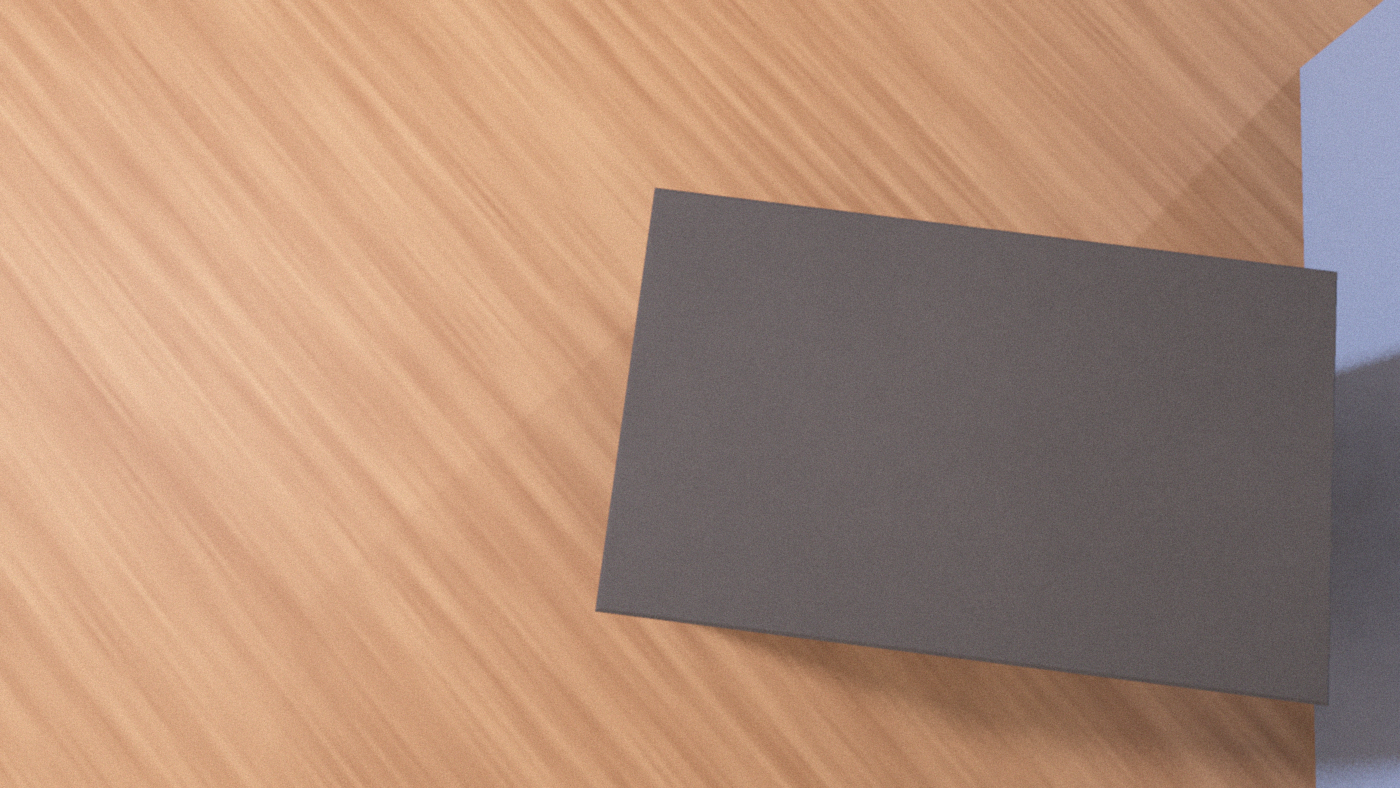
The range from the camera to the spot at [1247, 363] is 0.19 metres.
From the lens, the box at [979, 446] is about 0.19 metres away.
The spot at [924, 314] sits 0.19 metres from the camera.
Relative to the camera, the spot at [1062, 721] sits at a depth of 0.26 metres.
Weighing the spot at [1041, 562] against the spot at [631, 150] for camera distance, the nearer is the spot at [1041, 562].
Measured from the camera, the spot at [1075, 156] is 0.29 metres away.
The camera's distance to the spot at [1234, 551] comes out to 0.19 metres.
